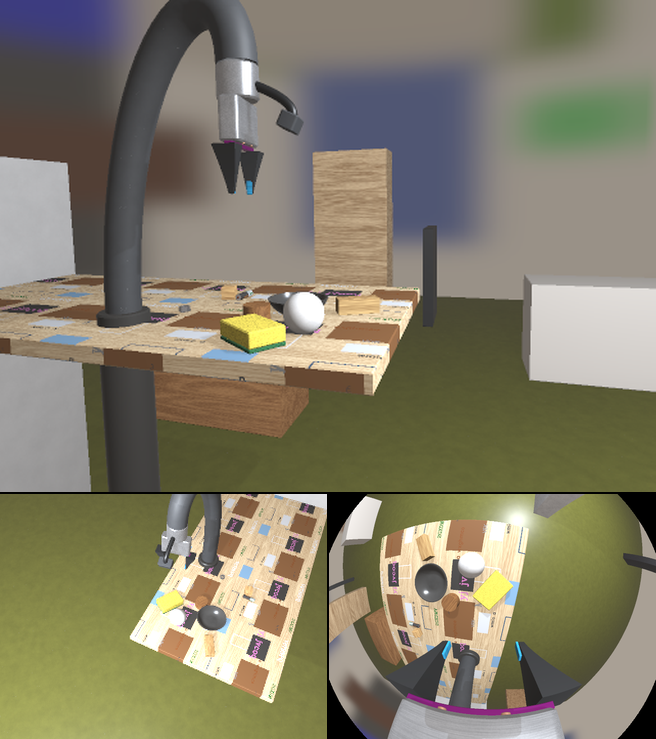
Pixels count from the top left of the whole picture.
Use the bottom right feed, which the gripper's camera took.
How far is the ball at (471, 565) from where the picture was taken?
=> The ball at (471, 565) lies at roughly 21.7 cm from the camera.
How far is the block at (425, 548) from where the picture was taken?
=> The block at (425, 548) lies at roughly 22.0 cm from the camera.
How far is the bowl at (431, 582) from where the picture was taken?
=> The bowl at (431, 582) lies at roughly 28.9 cm from the camera.
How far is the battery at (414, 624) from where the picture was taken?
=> The battery at (414, 624) lies at roughly 34.4 cm from the camera.
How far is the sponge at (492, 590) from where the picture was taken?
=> The sponge at (492, 590) lies at roughly 27.7 cm from the camera.
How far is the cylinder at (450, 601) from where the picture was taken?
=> The cylinder at (450, 601) lies at roughly 29.1 cm from the camera.
